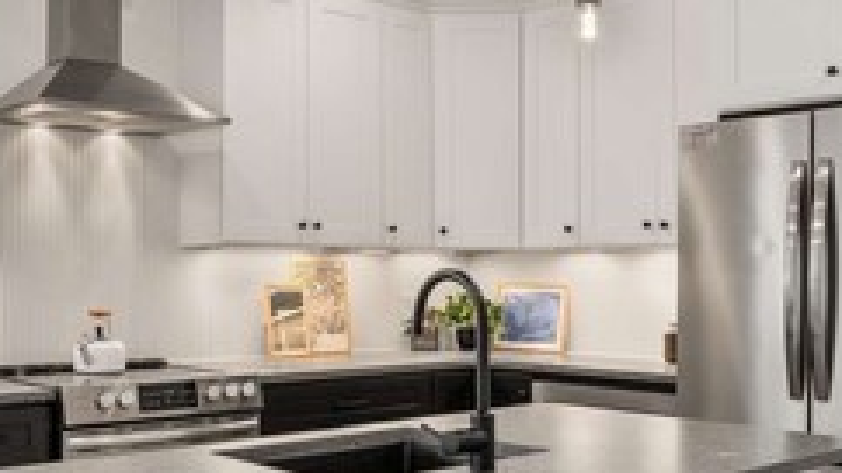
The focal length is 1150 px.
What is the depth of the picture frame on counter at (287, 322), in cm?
516.8
